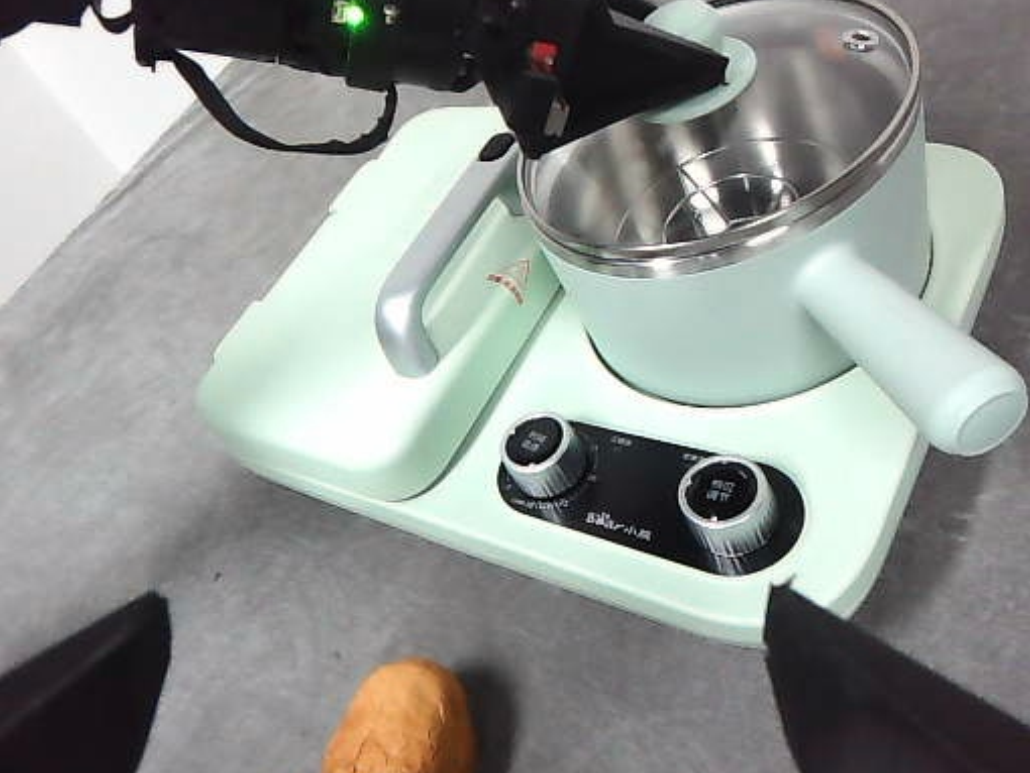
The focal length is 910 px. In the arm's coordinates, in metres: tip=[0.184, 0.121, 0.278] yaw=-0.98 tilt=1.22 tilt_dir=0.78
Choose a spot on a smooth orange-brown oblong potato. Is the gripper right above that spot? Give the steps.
Smooth orange-brown oblong potato: at (402, 747)
Where the gripper would land: below the image
Error right in the image ≈ -0.132 m
Error up in the image ≈ 0.094 m
Image right, in the arm's axes = (cos(yaw), sin(yaw)) = (cos(-0.98), sin(-0.98)) = (0.557, -0.830)
Image up, in the arm's axes = (-sin(yaw), cos(yaw)) = (0.830, 0.557)
Move = error right × image right + error up × image up = -0.132 × (0.557, -0.830) + 0.094 × (0.830, 0.557) = (0.004, 0.162) m
Target = tip + move = (0.184, 0.121) + (0.004, 0.162) = (0.188, 0.283) m
Length of the move = √(0.004² + 0.162²) = 0.162 m
Lined up (within 0.02 m)? 0.162 ≥ 0.02, so no
